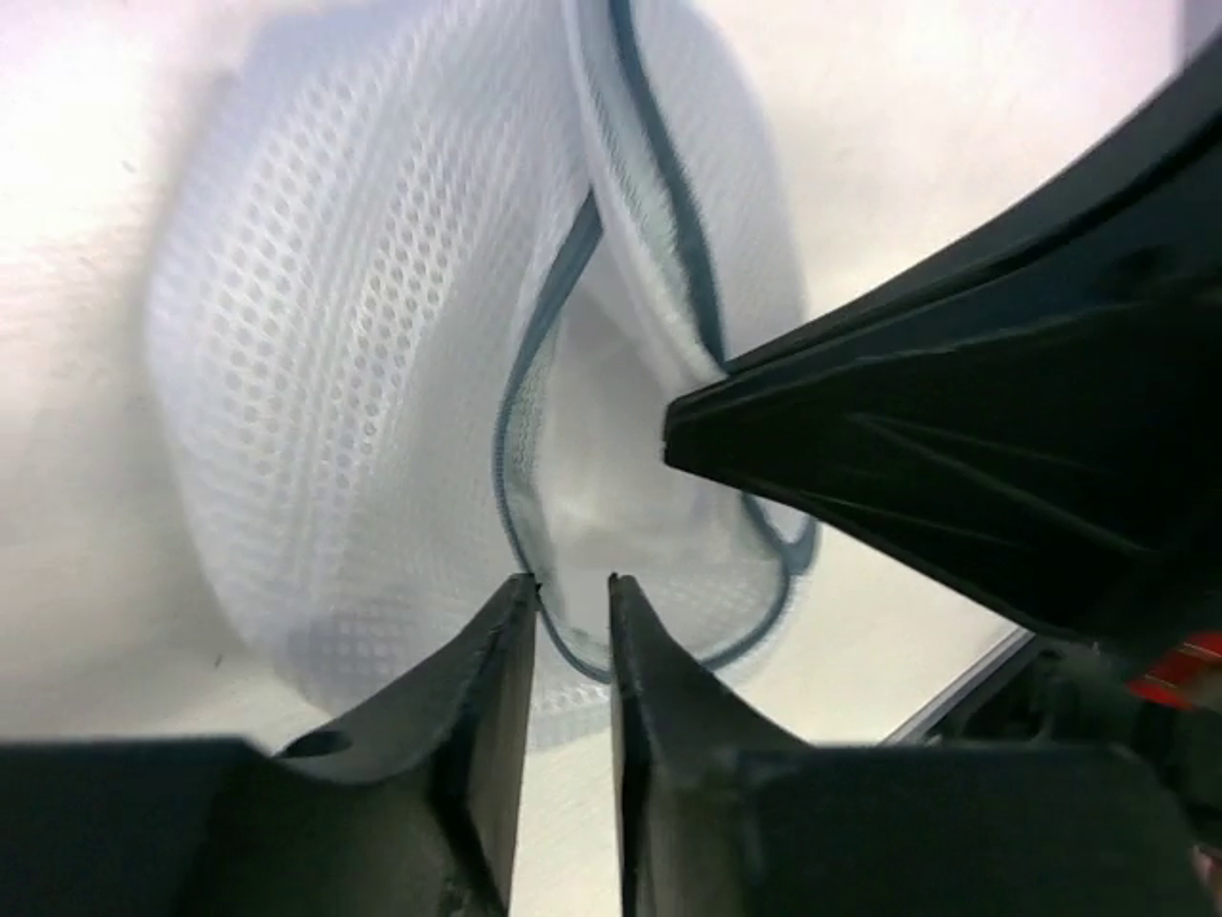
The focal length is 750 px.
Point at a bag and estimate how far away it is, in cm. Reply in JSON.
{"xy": [478, 230], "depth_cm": 18.4}
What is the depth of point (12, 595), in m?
0.15
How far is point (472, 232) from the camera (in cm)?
18.3
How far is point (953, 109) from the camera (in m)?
0.34
